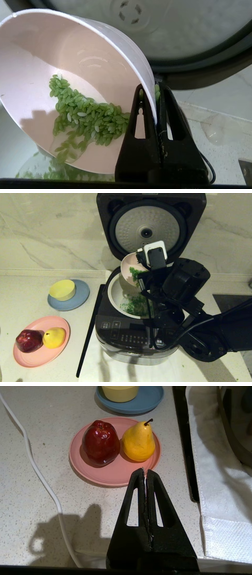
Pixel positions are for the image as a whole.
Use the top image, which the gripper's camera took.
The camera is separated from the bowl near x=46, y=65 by 18.9 centimetres.
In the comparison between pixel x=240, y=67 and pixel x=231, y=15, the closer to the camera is pixel x=231, y=15.
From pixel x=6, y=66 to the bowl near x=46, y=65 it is 3.7 centimetres.
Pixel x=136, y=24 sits 17.9 centimetres from the camera.
